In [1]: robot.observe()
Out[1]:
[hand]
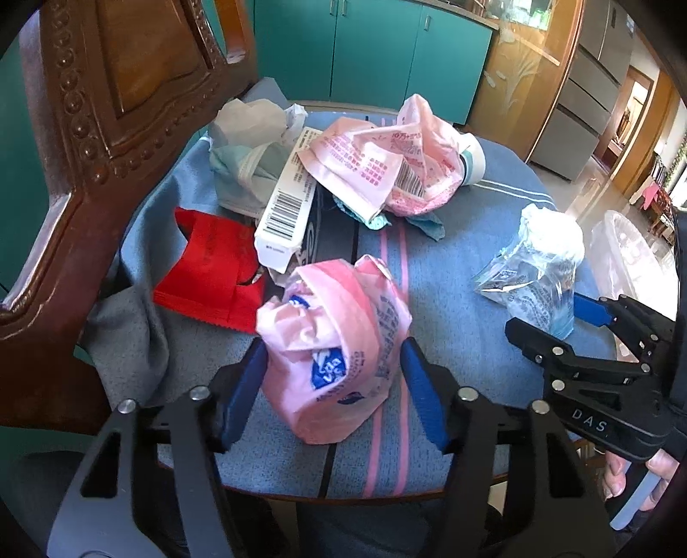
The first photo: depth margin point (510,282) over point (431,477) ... 5.4cm
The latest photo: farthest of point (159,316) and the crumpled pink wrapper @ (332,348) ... point (159,316)
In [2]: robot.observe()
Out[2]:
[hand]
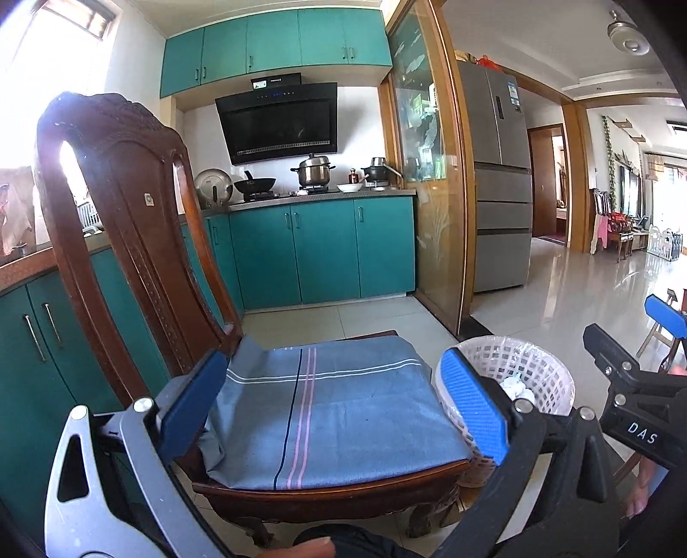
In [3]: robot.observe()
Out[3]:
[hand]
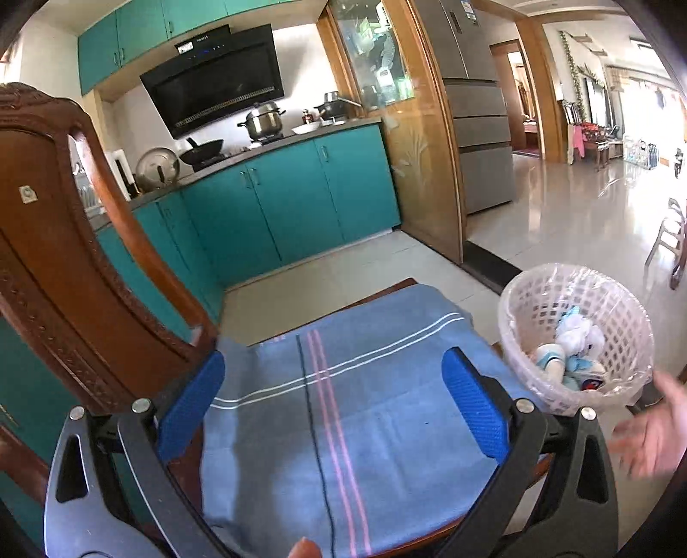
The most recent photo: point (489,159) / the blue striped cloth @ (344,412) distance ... 193.7cm
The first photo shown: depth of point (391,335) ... 11.0cm
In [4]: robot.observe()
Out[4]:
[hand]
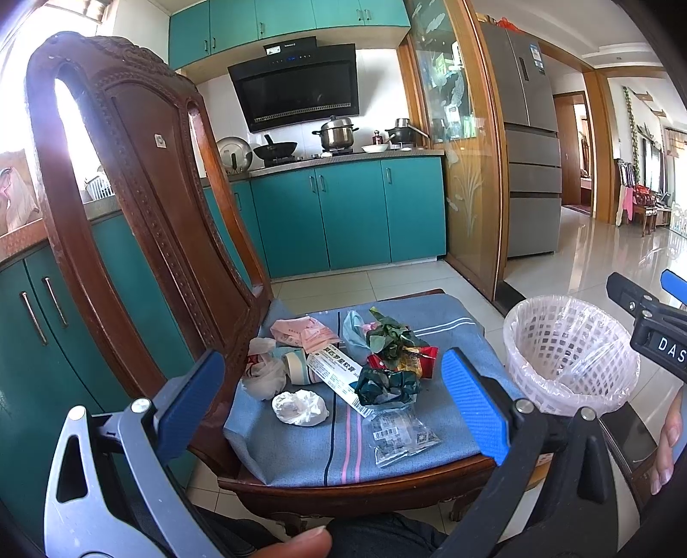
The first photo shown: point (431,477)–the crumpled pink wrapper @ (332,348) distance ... 8.7cm
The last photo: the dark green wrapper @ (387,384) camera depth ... 29.0cm
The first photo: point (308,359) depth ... 9.8cm
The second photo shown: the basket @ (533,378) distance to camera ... 41.1cm
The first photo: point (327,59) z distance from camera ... 103.9cm
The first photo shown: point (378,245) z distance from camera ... 18.4cm
